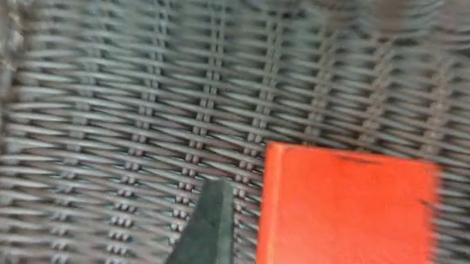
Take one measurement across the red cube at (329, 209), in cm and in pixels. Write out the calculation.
Actual size ≈ 4.9 cm
Edges: (263, 203), (433, 219)
Size in the image = √((433 − 263)² + (219 − 203)²) = 171 px
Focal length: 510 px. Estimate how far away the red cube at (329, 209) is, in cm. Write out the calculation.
Depth = focal length × actual size / size in the image = 510 × 4.9 / 171 = 14.6 cm
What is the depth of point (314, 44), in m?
0.200
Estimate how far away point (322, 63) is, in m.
0.200
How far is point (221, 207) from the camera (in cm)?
9.9
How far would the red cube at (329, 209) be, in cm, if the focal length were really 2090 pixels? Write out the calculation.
Depth = focal length × actual size / size in the image = 2090 × 4.9 / 171 = 59.9 cm
